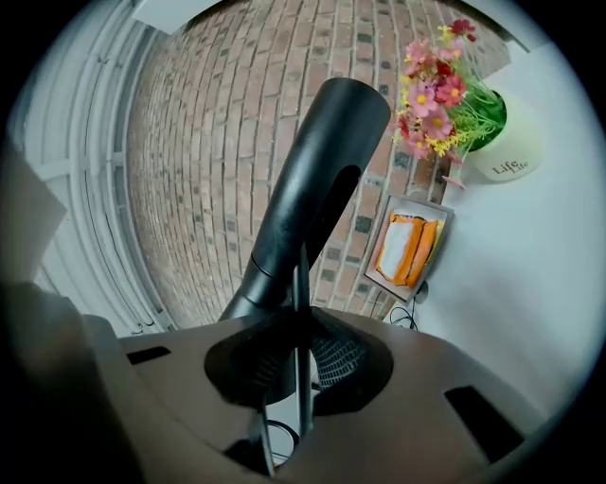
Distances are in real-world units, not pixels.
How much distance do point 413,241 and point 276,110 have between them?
0.437 m

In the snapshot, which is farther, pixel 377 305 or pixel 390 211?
pixel 377 305

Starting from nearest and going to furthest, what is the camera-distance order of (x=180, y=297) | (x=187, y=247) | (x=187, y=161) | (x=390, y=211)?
(x=390, y=211) < (x=187, y=161) < (x=187, y=247) < (x=180, y=297)

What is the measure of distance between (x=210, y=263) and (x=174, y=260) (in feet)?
1.130

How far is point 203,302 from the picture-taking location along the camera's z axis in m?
0.711

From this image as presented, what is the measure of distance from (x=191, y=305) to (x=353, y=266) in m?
1.069

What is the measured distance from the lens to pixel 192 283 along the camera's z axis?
2.180 ft

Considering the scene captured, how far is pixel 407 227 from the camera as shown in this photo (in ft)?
0.731

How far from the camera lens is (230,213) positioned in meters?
0.433

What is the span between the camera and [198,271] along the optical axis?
0.603 m

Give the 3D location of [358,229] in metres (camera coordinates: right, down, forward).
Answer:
(0.138, -0.028, 0.352)

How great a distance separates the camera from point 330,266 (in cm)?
40.9

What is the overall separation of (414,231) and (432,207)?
0.175 feet

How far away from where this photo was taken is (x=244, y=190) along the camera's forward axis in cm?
39.2

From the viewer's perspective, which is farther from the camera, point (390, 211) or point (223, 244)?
point (223, 244)

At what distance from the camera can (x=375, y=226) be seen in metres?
0.337

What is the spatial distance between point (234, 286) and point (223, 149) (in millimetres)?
519

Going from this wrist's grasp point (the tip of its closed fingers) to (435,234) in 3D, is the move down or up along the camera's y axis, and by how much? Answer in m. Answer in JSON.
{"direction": "up", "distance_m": 0.062}

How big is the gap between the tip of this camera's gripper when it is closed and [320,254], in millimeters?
304

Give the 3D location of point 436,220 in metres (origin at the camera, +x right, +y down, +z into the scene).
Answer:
(0.225, -0.033, 0.192)

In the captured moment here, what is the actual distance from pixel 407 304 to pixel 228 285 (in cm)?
63.3

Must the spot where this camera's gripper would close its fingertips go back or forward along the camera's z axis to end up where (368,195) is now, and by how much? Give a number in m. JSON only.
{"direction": "forward", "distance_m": 0.210}

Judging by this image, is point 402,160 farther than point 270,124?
No

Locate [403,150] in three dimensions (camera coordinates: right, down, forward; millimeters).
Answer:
(228, -205, 257)

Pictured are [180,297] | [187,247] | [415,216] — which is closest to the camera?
[415,216]

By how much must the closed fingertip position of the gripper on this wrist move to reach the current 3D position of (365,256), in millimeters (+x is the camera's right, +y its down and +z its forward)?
(173, -8, 265)

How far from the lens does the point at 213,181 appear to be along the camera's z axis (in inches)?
16.07
